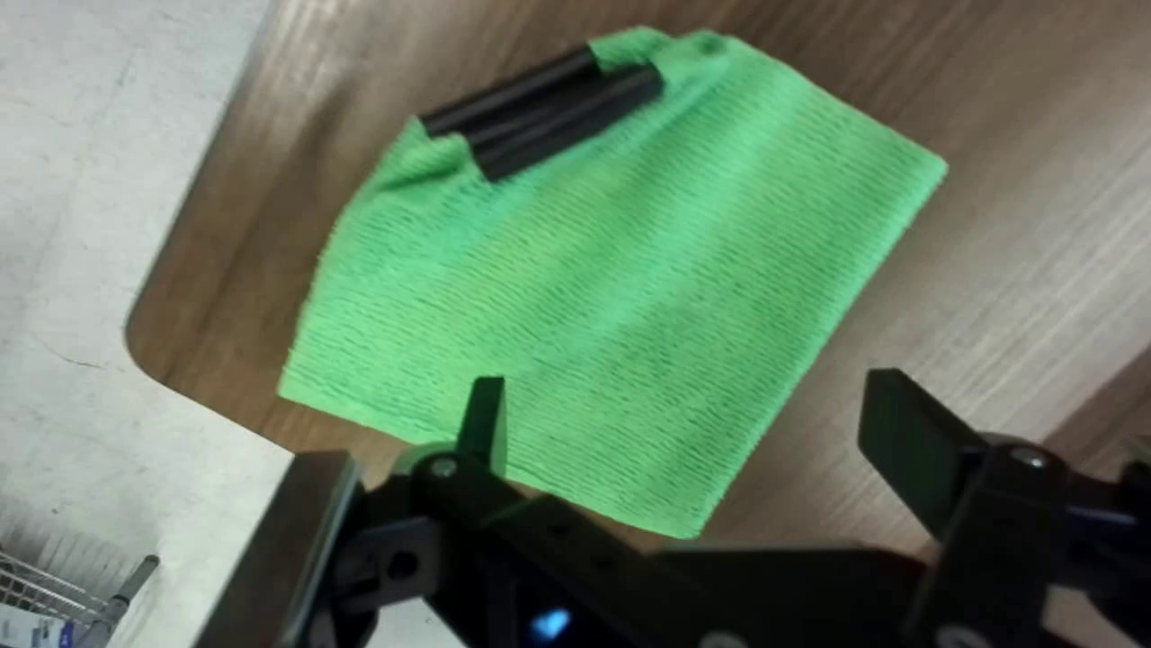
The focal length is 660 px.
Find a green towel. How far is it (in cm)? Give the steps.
Position in the image: (637, 277)
Endpoints: (393, 145), (793, 387)
Size in pixels = √((793 − 393)² + (387 − 145)²) = 468 px
True size ≈ 14.9 cm
Depth = focal length × true size / size in pixels = 660 × 14.9 / 468 = 21.0 cm
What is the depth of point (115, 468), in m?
1.048
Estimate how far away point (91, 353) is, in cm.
97.5
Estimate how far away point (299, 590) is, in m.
0.084
